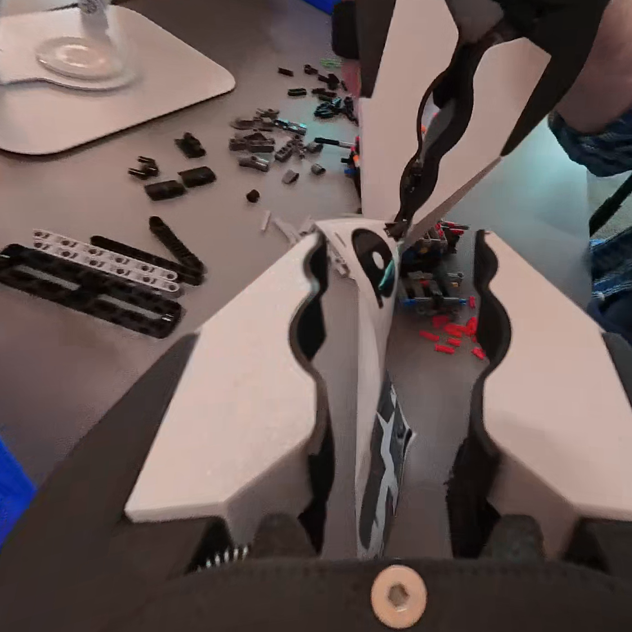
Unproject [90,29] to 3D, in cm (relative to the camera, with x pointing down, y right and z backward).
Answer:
(-27.6, -20.7, -46.2)

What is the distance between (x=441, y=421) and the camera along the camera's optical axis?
300 millimetres

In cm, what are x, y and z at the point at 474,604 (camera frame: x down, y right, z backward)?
(3.1, 1.7, -4.9)

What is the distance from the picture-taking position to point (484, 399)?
0.244 feet

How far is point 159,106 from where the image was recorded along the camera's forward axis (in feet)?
1.388

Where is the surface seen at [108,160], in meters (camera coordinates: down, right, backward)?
(-0.121, -0.151, -0.375)

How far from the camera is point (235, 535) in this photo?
70 millimetres

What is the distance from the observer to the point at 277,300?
10.5 cm

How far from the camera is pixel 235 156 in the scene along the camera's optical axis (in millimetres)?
412

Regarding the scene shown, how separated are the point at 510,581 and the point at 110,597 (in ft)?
0.151

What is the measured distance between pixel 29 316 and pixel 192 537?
0.880ft

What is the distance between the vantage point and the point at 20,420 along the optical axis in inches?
10.23

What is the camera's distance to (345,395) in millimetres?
298

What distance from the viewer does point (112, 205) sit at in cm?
35.1
